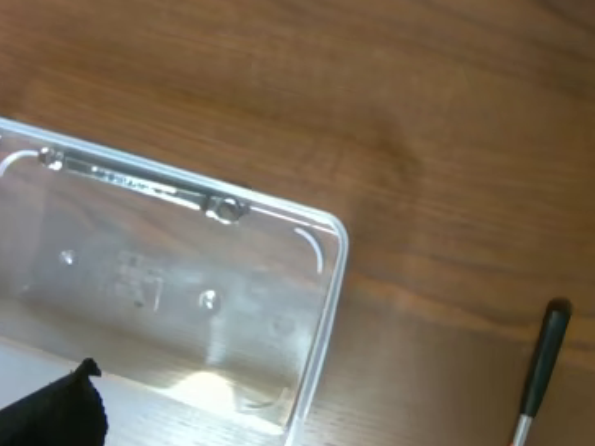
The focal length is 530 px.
For this image, determine the depth of the point at (x=31, y=180).
[1] 11 centimetres [2] 5 centimetres [3] 22 centimetres [4] 45 centimetres
4

The point at (x=492, y=275) and the point at (x=30, y=435): which of them is farther from the lens?
[1] the point at (x=30, y=435) [2] the point at (x=492, y=275)
2

Could you check if the point at (x=288, y=209) is closer to the camera than 20 centimetres?
[1] No [2] Yes
1

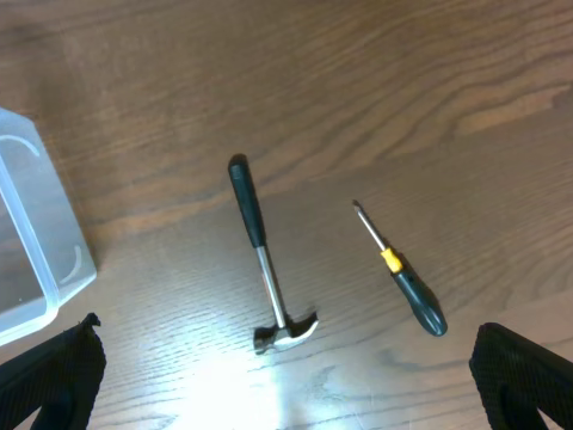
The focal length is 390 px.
For this image, determine the depth of the point at (x=51, y=29).
[1] 58 centimetres [2] 35 centimetres [3] 21 centimetres
2

The point at (x=547, y=43) and the point at (x=496, y=386): which of them is farther from the lens?
[1] the point at (x=496, y=386) [2] the point at (x=547, y=43)
2

Could you check if the point at (x=176, y=225) is closer to the camera than 80 centimetres?
[1] No [2] Yes
2

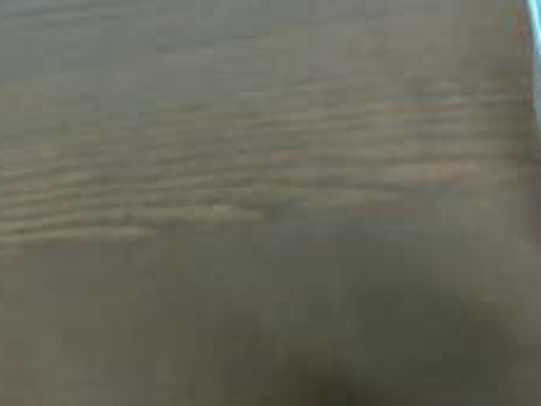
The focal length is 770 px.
For this image, determine the depth of the point at (x=404, y=62).
[1] 26 centimetres [2] 85 centimetres [3] 47 centimetres [4] 156 centimetres
3

The point at (x=245, y=295) and the point at (x=359, y=89): which of them is farther from the lens?
[1] the point at (x=359, y=89) [2] the point at (x=245, y=295)
1

Could you check if the point at (x=36, y=319) is closer to the camera than 20 centimetres?
[1] Yes [2] No
2

